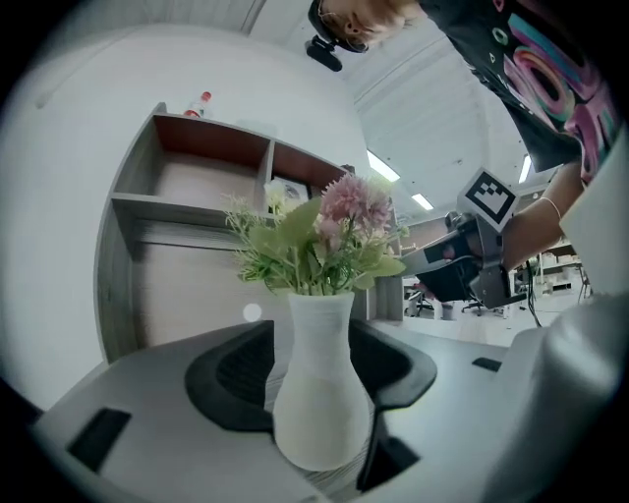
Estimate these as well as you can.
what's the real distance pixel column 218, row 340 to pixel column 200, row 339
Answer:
0.011 meters
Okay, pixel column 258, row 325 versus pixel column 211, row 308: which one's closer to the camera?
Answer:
pixel column 258, row 325
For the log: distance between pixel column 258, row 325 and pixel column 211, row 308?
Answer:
0.348 meters
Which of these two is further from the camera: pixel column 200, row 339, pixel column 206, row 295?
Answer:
pixel column 206, row 295
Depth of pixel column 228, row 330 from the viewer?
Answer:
0.078 meters
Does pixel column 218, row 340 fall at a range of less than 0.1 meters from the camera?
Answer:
yep
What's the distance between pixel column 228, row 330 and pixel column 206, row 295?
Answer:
0.346 meters
